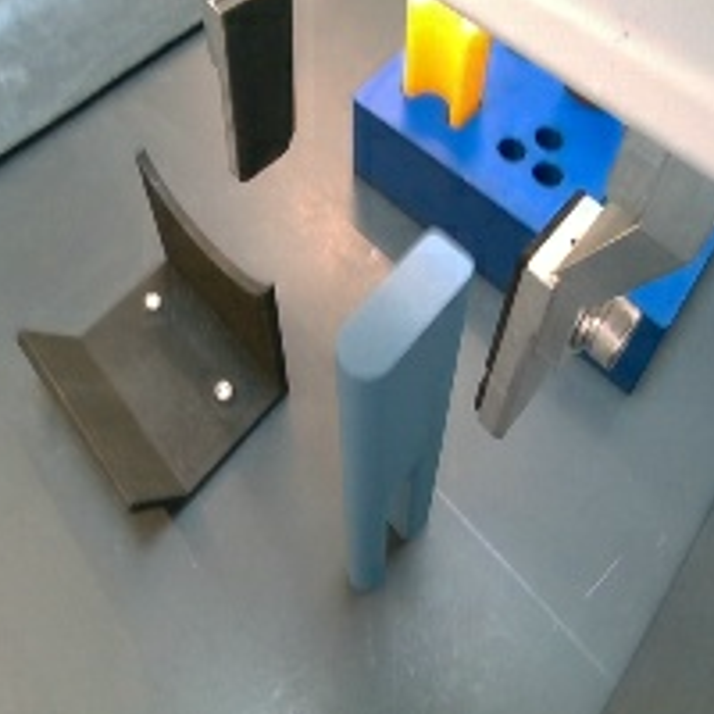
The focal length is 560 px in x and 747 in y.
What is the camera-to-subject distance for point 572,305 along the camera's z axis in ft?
0.35

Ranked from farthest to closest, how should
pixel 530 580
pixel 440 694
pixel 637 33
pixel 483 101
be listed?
pixel 483 101, pixel 530 580, pixel 440 694, pixel 637 33

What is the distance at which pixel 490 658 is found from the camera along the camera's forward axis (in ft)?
0.90

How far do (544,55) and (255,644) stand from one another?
0.26 metres

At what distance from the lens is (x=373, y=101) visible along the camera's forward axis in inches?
15.30

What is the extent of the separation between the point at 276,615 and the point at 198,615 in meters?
0.04

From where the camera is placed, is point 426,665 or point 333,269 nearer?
point 426,665

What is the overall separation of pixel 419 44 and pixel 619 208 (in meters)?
0.30

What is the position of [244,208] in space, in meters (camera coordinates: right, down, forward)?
(-0.084, -0.083, 0.414)

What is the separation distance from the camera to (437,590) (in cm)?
28.9

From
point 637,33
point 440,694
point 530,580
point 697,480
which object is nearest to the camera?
point 637,33

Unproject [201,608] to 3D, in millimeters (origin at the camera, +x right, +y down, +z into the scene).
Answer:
(-81, 98, 284)

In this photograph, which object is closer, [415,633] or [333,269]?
[415,633]

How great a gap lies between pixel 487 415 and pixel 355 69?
412mm

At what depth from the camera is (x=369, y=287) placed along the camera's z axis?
1.247ft

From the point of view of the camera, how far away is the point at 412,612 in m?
0.28

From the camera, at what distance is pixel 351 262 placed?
1.280ft

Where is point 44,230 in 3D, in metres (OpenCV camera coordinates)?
(-0.233, -0.071, 0.406)

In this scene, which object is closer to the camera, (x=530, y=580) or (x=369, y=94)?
(x=530, y=580)

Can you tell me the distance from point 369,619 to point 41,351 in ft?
0.71

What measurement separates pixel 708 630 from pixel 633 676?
36 mm

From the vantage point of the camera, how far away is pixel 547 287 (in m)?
0.10

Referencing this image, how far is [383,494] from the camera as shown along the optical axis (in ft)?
0.73
